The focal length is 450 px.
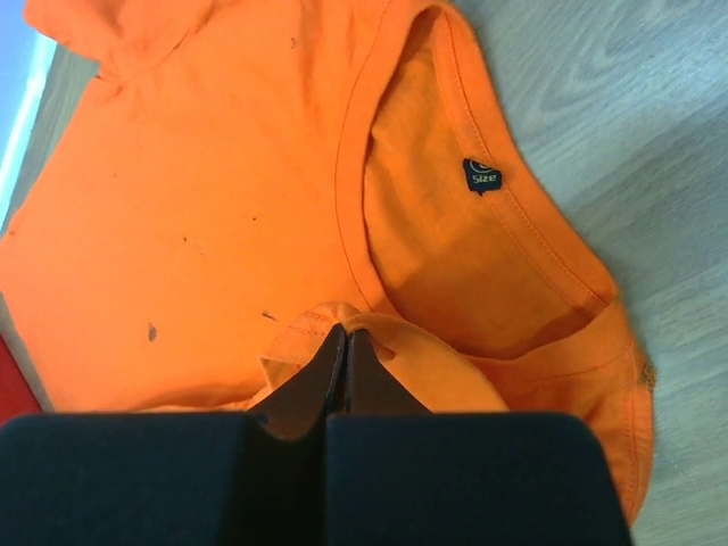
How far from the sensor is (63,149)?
1.274 ft

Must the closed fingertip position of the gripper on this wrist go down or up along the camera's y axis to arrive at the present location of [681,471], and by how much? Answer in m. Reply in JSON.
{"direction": "down", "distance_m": 0.065}

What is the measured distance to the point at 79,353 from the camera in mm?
473

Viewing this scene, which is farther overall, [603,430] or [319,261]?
[319,261]

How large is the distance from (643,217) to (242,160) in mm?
217

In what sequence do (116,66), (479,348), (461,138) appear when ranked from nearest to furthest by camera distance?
(461,138)
(479,348)
(116,66)

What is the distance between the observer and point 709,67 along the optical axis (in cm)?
15.3

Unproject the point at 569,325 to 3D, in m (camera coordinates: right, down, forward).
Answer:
(0.090, 0.022, 0.197)

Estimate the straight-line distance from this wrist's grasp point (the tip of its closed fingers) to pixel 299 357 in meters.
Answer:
0.025

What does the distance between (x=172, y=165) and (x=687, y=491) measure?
347mm

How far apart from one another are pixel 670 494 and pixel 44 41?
520mm

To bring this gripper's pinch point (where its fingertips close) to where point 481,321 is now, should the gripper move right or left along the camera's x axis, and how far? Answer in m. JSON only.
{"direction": "right", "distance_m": 0.062}

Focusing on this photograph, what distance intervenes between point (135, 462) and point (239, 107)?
267 millimetres

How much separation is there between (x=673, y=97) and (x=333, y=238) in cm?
16.7

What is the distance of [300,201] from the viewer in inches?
10.25

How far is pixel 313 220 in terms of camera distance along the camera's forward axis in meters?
0.259

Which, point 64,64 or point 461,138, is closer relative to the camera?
point 461,138

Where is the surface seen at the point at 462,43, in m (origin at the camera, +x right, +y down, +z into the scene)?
(0.040, -0.098, 0.188)

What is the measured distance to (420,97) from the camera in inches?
8.08

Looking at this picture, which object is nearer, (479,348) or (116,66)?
(479,348)

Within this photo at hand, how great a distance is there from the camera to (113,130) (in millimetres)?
341

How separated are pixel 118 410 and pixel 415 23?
1.497 ft

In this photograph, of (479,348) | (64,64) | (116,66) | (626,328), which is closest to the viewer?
(626,328)

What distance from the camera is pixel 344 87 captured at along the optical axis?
22.2cm

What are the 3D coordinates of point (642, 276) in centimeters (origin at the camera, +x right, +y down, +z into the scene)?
(11.1, 0.1, 17.9)

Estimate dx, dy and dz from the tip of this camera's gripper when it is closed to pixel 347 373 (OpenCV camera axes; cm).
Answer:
(0.2, 0.3, -4.6)

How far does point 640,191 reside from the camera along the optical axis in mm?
172
